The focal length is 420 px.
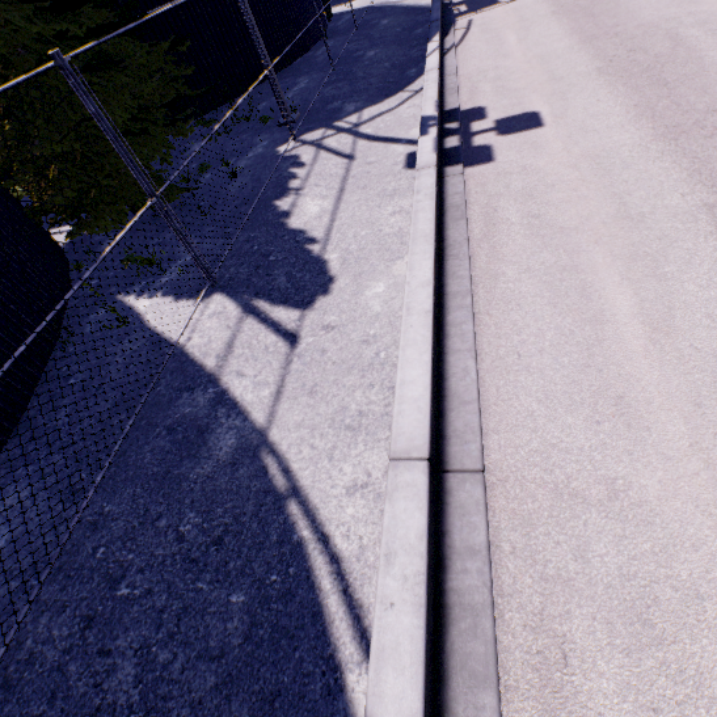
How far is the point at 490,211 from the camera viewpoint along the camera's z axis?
5745 mm

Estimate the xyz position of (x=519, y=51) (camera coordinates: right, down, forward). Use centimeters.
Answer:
(382, -730, 955)

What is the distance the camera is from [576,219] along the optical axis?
201 inches

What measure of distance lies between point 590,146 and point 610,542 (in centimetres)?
571

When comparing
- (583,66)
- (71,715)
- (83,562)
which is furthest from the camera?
(583,66)

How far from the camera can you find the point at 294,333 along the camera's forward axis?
5588 millimetres

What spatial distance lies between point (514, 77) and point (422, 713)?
10.5 meters

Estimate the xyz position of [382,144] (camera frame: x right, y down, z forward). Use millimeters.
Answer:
(506, -4632, 8811)

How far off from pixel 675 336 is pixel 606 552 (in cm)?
208

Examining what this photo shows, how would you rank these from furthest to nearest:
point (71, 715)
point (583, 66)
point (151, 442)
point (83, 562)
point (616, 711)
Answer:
point (583, 66) → point (151, 442) → point (83, 562) → point (71, 715) → point (616, 711)

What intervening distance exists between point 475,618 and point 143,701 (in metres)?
2.55

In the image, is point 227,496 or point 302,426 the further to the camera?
point 302,426

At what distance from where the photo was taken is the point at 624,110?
6455 millimetres

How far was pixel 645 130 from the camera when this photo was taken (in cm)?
593

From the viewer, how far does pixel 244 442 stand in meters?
4.60

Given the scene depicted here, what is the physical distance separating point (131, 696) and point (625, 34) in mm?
12880

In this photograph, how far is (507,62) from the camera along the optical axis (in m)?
9.33

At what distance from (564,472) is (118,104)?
924 centimetres

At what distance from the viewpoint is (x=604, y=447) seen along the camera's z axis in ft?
10.8

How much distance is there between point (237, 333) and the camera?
18.4 ft

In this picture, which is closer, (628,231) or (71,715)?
(71,715)

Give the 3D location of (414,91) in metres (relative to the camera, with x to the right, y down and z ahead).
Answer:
(1.44, -6.87, 10.38)

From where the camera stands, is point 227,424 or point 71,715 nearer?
point 71,715
